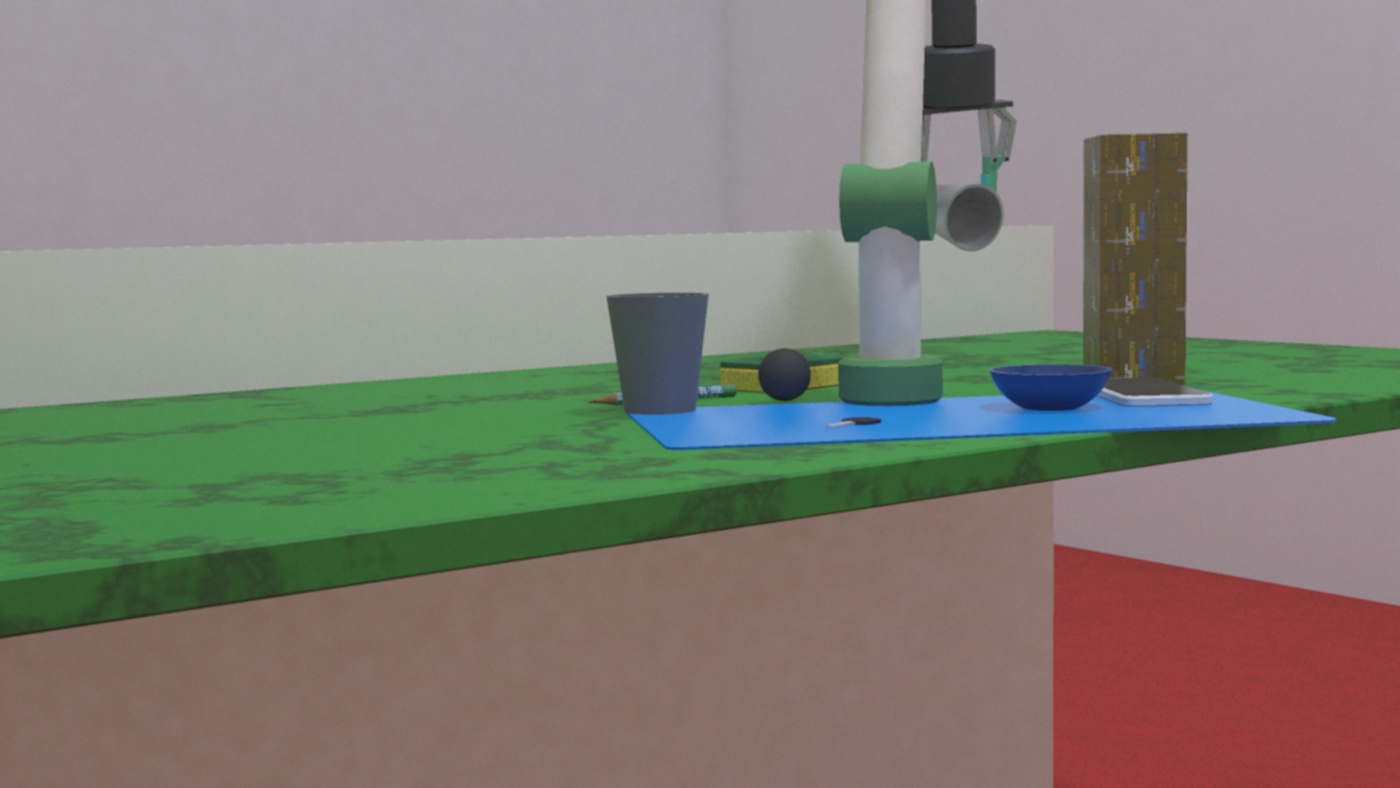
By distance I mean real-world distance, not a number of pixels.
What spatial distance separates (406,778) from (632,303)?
0.670 m

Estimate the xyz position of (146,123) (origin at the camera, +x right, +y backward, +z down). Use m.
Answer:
(-1.344, -4.110, -0.657)

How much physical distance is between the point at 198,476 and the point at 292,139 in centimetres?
347.1

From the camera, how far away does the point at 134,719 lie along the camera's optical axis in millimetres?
1532

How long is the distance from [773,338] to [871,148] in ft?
2.040

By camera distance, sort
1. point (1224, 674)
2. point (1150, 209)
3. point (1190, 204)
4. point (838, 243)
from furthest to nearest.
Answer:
point (1190, 204) > point (1224, 674) > point (838, 243) > point (1150, 209)

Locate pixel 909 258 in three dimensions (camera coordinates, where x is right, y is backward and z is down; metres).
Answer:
(0.163, -1.313, -0.105)

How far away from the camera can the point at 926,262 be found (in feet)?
6.736

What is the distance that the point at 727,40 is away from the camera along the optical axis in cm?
515.0

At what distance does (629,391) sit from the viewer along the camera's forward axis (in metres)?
1.286

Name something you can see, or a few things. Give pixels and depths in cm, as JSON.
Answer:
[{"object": "box", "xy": [1135, 254], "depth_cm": 143.9}, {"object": "bowl", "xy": [1050, 385], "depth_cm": 122.9}]

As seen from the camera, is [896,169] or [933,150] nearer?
[896,169]

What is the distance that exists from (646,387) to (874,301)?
193 millimetres

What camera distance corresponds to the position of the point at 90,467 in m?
1.070

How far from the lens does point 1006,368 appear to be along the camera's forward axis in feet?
4.269

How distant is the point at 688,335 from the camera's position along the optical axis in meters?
1.275

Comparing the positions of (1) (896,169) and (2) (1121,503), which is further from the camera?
(2) (1121,503)

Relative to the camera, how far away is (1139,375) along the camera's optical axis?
4.754 ft
